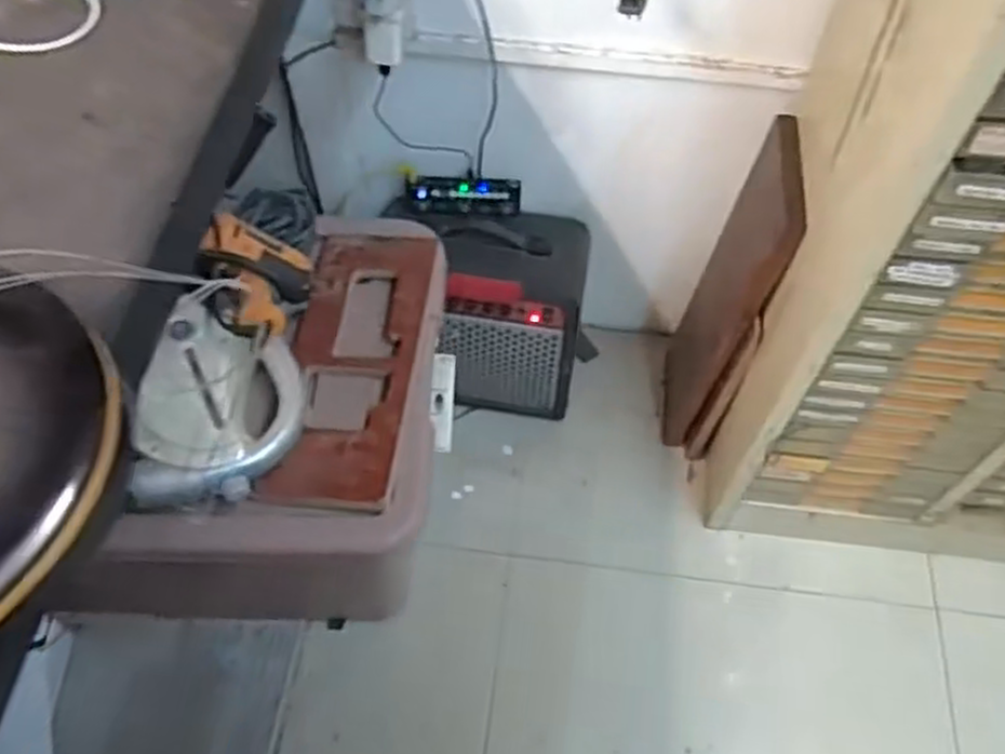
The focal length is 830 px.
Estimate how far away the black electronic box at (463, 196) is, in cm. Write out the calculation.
Opposite edges: (404, 193), (521, 198)
Physical span ~ 16.4 cm
Span in the image = sqrt((521 - 404)**2 + (198 - 193)**2) = 117 px
Depth = focal length * physical span / span in the image = 830 * 16.4 / 117 = 116.3 cm
